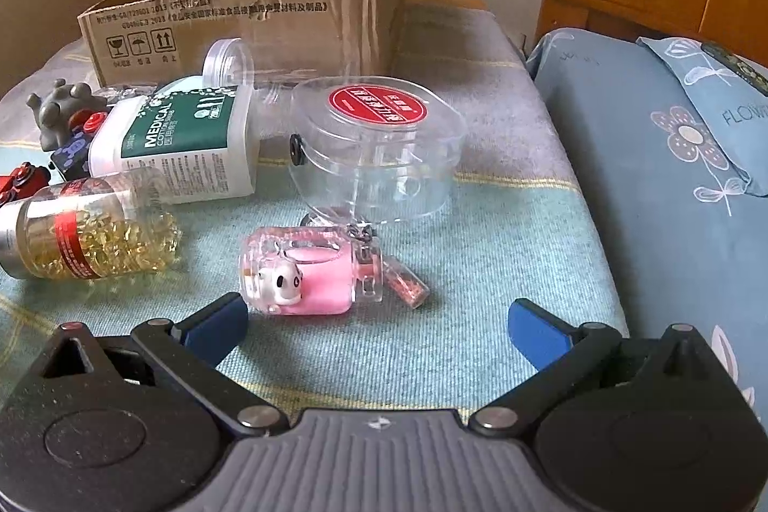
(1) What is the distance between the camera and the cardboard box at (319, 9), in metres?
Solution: 0.231 m or so.
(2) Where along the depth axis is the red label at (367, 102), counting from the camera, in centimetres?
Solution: 17.9 cm or so.
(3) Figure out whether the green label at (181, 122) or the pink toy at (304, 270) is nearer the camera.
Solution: That's the pink toy.
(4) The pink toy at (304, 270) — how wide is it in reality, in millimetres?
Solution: Best guess: 33 mm.
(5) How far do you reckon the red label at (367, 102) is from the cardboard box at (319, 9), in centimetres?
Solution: roughly 9.8 cm
